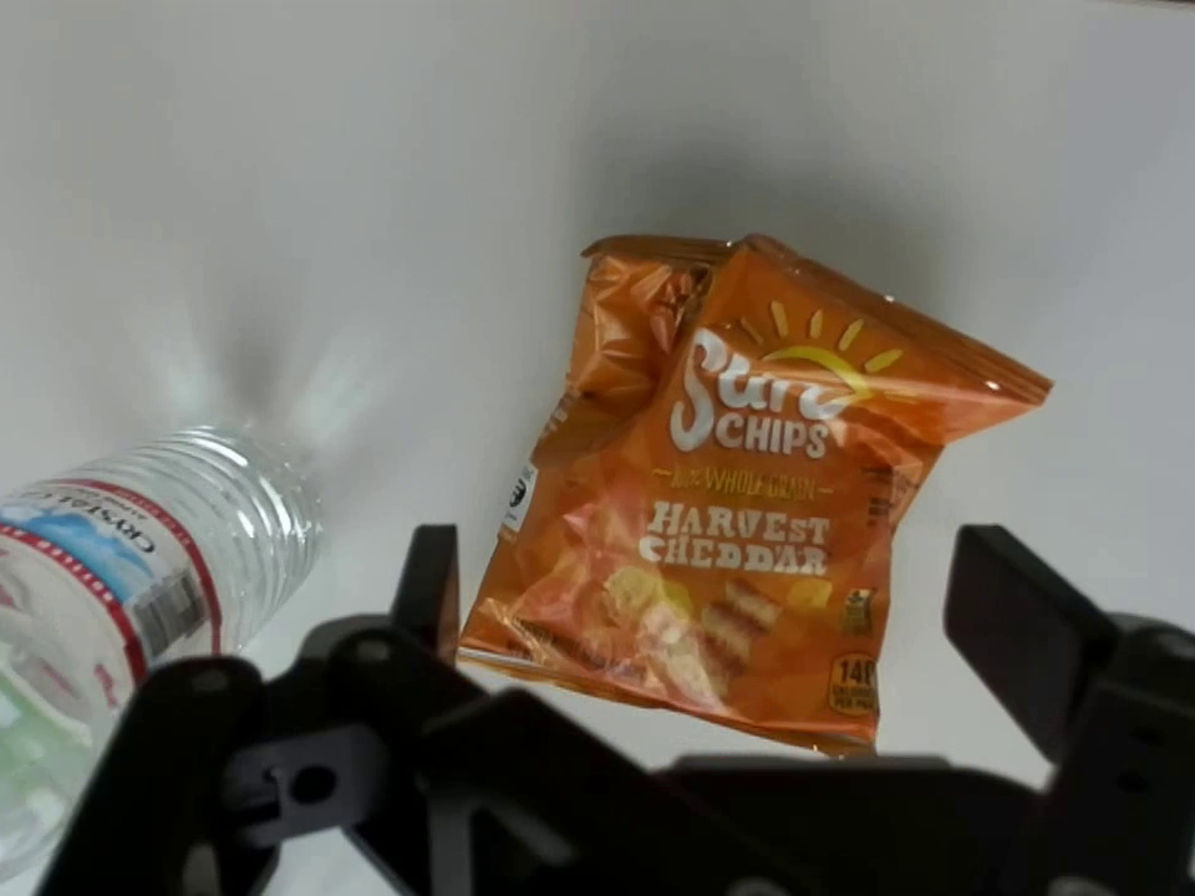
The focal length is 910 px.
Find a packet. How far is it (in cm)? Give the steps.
Location: (771, 393)
Opposite edges: (691, 712), (833, 271)
Size in the image = sqrt((833 - 691)^2 + (712 - 271)^2) = 463 px
True size ≈ 13.4 cm
Depth = focal length * true size / size in the image = 910 * 13.4 / 463 = 26.3 cm
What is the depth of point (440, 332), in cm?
29.0
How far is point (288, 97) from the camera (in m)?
0.277
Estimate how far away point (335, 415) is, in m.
0.297
